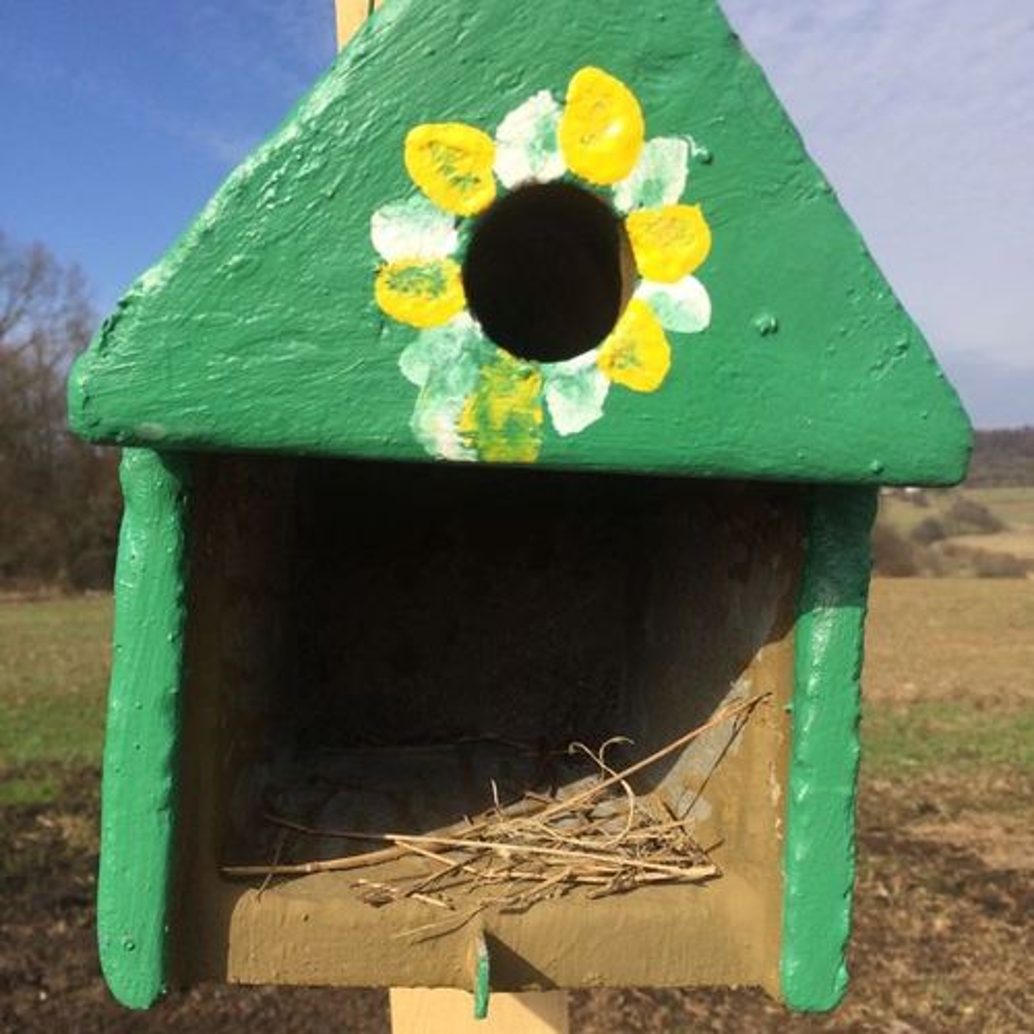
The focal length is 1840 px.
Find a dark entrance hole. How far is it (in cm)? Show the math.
Location: (549, 271)
Edge pixels: (532, 358), (565, 185)
Apparent span = sqrt((565 - 532)^2 + (358 - 185)^2) = 176 px
Actual span ≈ 3.7 cm
Depth = focal length * actual span / apparent span = 1840 * 3.7 / 176 = 38.7 cm
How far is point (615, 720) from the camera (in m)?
0.420
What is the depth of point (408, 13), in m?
0.271
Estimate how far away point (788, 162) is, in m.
0.273
